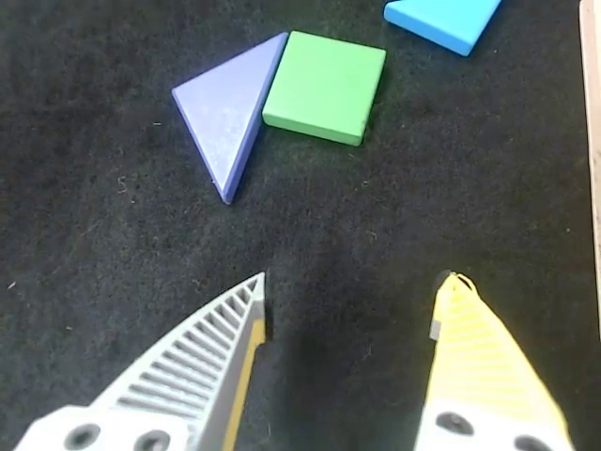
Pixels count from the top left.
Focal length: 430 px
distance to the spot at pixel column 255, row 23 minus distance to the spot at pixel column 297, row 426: 24 millimetres
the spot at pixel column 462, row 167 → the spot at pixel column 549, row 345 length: 66 millimetres
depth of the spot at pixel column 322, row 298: 150 millimetres
